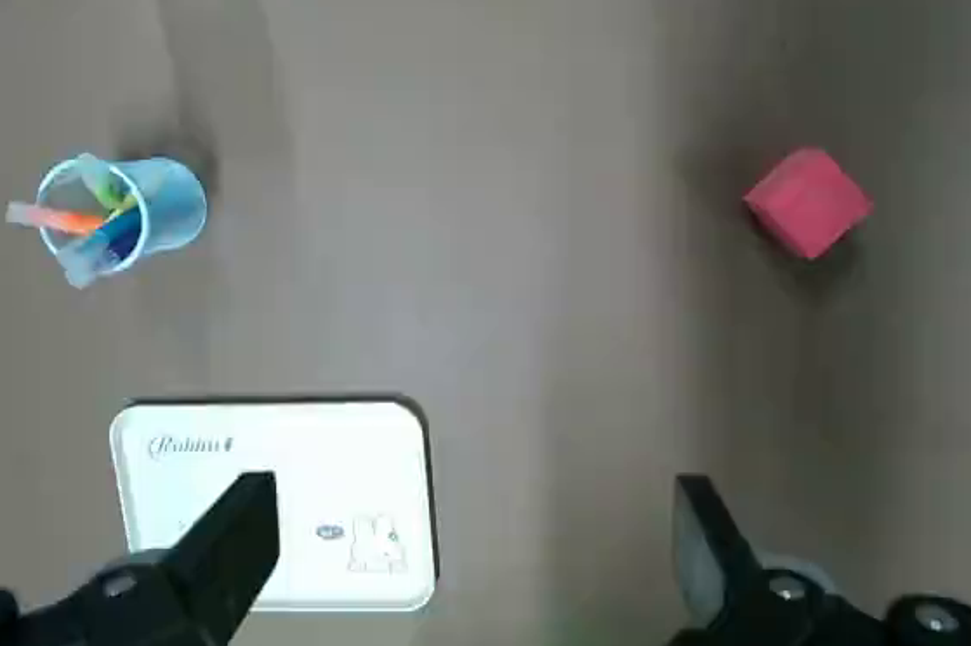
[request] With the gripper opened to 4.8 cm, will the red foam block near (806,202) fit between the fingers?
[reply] Nope.
